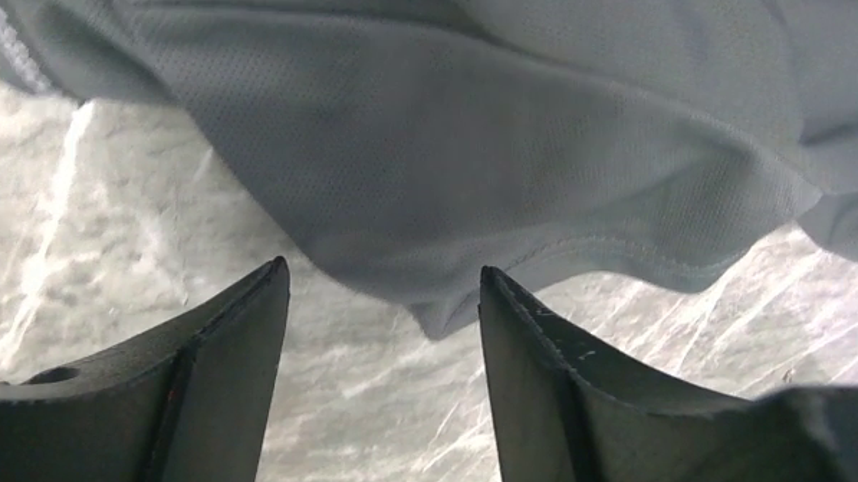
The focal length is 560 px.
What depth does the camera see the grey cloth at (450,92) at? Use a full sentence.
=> Measured from the camera, the grey cloth at (450,92) is 12.5 cm away.
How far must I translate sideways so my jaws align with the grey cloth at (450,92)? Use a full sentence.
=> The lateral move that lines the hand up with the grey cloth at (450,92) is 1.6 cm to the right.
